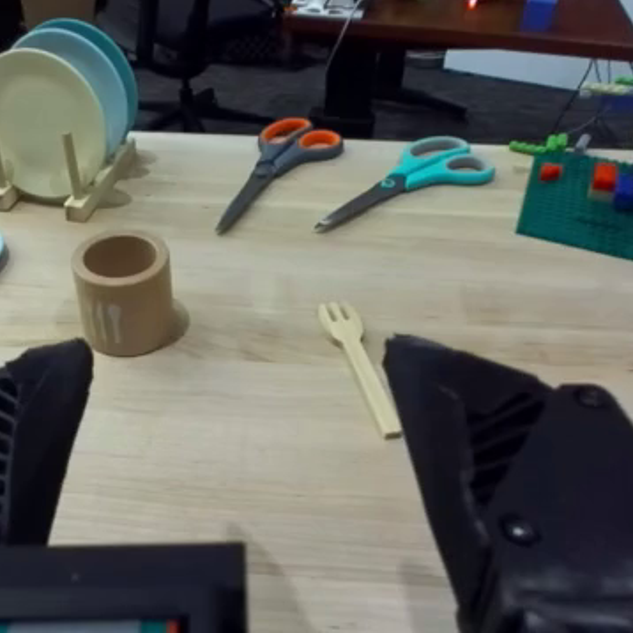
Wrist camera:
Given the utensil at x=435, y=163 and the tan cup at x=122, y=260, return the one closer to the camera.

the tan cup

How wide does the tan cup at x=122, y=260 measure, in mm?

54 millimeters

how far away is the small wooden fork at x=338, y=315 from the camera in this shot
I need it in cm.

43.4 centimeters

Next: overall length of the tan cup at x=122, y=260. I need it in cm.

8.0 centimeters

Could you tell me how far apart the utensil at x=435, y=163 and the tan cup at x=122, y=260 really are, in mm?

317 millimeters

